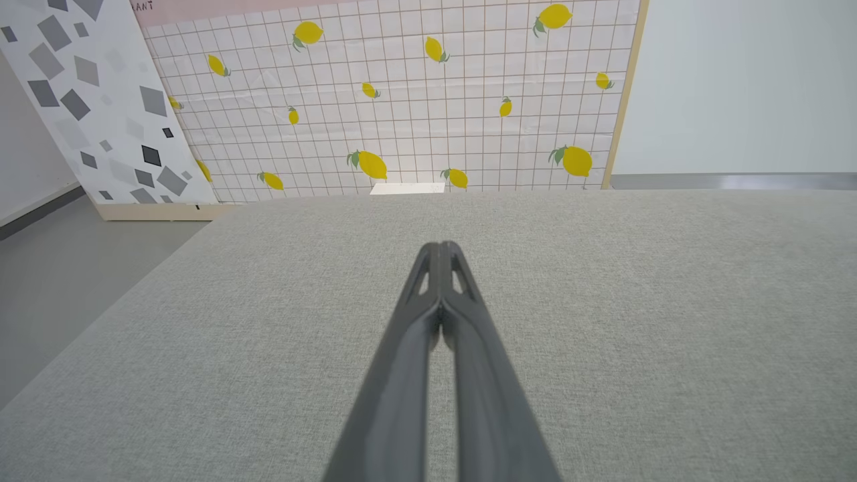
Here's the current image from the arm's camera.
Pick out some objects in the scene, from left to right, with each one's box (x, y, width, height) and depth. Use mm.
1. geometric patterned board: [0, 0, 217, 204]; 896 mm
2. lemon print board: [144, 0, 499, 203]; 876 mm

